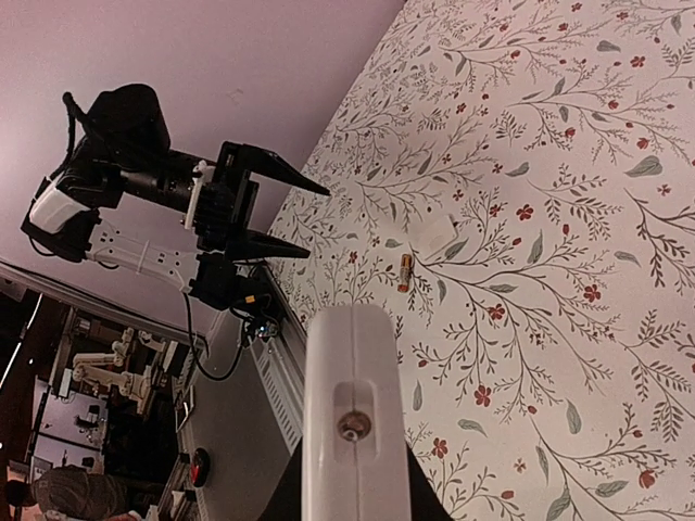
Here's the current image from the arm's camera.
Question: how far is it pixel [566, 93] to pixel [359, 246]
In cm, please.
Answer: Straight line: 33 cm.

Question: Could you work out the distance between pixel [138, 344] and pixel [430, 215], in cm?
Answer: Approximately 133 cm.

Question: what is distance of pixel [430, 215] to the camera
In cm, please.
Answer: Around 42 cm.

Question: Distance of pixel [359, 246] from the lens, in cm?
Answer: 51 cm or so.

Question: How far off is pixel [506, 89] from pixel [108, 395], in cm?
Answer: About 462 cm apart.

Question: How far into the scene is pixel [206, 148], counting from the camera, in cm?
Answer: It's 74 cm away.

